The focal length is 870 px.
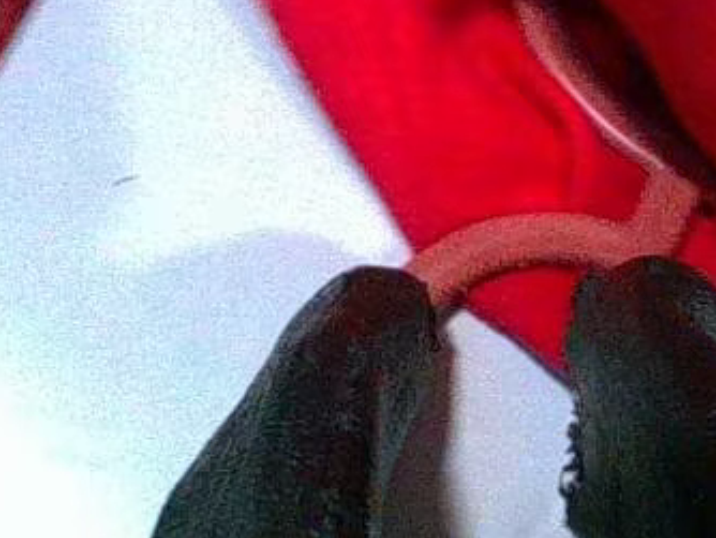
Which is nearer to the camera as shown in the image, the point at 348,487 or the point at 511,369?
the point at 348,487

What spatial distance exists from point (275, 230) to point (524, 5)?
0.174 feet

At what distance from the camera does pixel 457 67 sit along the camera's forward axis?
122 millimetres

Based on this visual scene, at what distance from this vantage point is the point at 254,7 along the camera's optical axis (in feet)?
0.40

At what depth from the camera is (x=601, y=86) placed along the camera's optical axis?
120 mm

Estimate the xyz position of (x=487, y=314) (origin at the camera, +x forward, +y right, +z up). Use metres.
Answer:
(0.112, 0.017, -0.006)

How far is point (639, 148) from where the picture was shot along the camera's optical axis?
117mm

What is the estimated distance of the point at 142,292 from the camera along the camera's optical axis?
0.12 m

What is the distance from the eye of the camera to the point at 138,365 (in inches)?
4.57

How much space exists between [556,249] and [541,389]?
18 millimetres

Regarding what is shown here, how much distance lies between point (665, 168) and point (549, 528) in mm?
52

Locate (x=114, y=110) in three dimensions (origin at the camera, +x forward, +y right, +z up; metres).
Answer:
(0.119, -0.033, 0.022)

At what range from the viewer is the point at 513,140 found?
0.388 feet

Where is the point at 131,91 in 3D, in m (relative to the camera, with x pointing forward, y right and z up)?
(0.120, -0.031, 0.025)

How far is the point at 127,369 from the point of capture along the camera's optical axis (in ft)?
0.38

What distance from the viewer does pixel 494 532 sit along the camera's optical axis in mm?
105

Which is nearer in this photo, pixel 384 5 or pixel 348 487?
pixel 348 487

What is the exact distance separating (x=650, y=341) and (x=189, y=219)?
64mm

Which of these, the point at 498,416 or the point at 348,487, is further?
the point at 498,416

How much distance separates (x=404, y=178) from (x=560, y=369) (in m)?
0.04

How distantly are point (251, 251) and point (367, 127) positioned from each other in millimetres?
25
